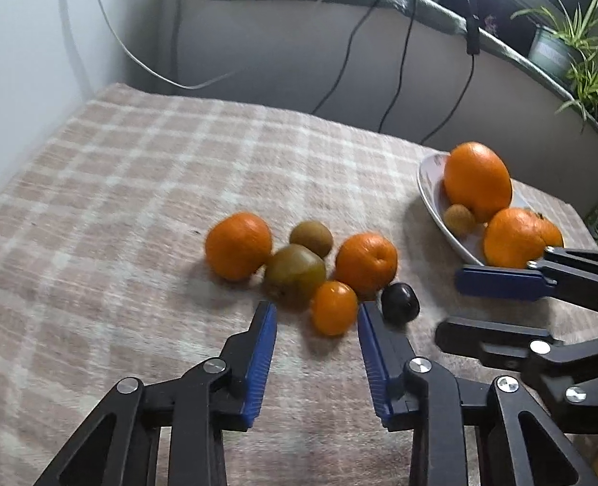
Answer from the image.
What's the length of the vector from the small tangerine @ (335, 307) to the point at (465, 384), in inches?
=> I'd say 3 inches.
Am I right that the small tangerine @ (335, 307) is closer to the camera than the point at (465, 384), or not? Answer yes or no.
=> No.
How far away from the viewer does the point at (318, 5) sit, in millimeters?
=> About 327 millimeters.
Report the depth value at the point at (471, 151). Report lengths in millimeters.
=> Approximately 223 millimeters.
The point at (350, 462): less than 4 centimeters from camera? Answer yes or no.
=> No.
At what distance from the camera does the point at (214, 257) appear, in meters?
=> I'd estimate 0.15 meters.
